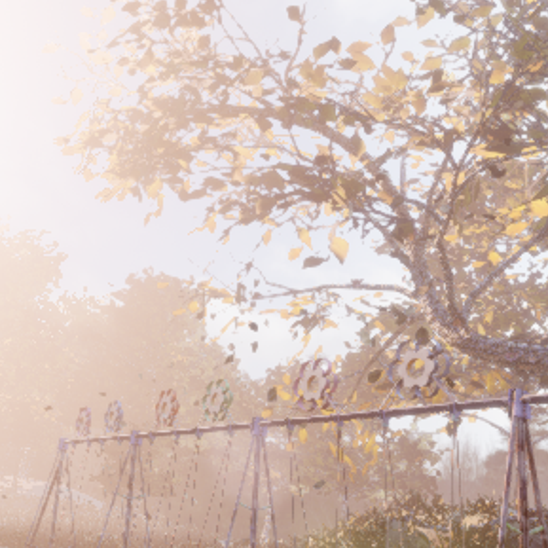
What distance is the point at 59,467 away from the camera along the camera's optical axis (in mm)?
22039

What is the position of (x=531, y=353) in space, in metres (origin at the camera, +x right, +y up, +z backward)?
(8.40, -2.96, -22.54)

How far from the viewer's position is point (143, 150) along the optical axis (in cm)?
3044

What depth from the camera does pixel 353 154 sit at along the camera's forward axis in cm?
2812

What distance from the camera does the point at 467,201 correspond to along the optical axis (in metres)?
27.4

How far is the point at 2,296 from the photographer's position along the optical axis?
74.4 meters

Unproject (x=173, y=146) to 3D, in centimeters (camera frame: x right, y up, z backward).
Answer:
(-507, 584, -2982)

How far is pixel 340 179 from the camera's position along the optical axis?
20.4 meters

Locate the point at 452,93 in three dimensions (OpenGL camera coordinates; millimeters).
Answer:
(6253, 6431, -26073)

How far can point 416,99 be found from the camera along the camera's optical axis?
23796mm

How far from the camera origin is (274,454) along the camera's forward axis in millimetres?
55601

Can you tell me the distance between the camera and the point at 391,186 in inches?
1117
